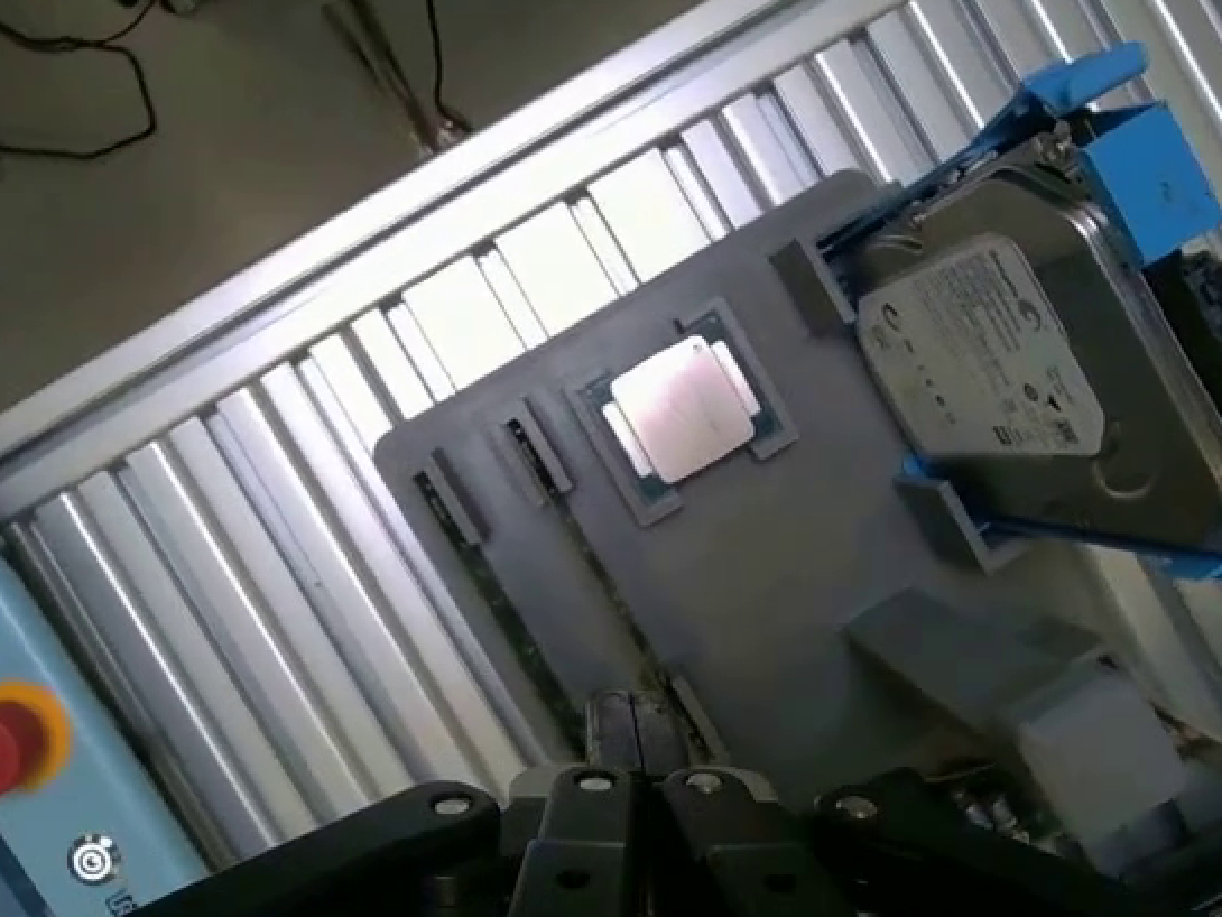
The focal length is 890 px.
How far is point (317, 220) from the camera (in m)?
1.154
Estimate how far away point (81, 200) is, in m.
1.160
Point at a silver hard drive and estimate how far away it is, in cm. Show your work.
Location: (1028, 364)
Opposite edges: (935, 199), (1128, 538)
Apparent span = √((1128 − 935)² + (538 − 199)²) = 390 px
Physical span ≈ 9.7 cm
Depth = focal length × physical span / apparent span = 890 × 9.7 / 390 = 22.1 cm
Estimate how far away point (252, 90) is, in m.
1.151
